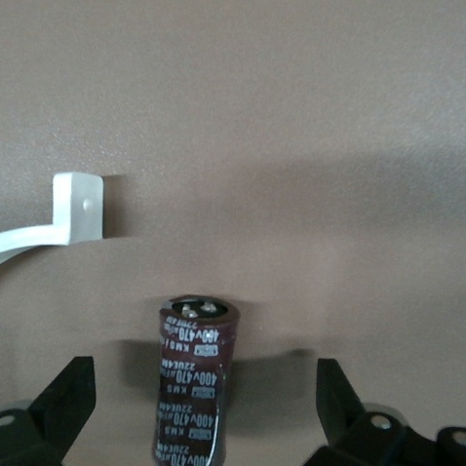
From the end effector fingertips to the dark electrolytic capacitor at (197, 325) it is 5 centimeters.
